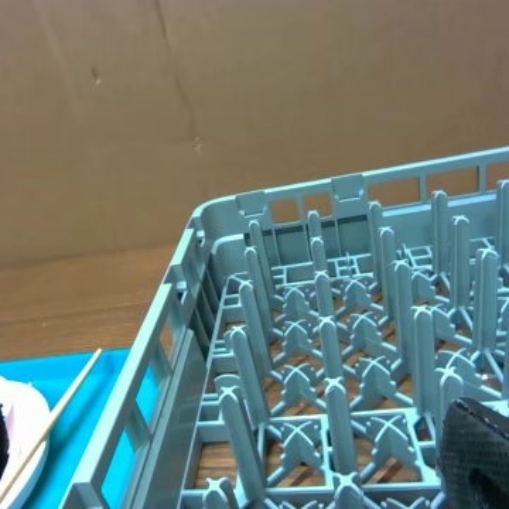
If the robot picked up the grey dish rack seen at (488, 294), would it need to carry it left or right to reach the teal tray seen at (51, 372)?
left
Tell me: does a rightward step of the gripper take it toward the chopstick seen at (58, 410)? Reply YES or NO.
NO
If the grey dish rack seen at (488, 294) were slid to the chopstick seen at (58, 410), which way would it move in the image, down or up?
down
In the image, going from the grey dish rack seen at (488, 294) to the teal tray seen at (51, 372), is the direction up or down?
down
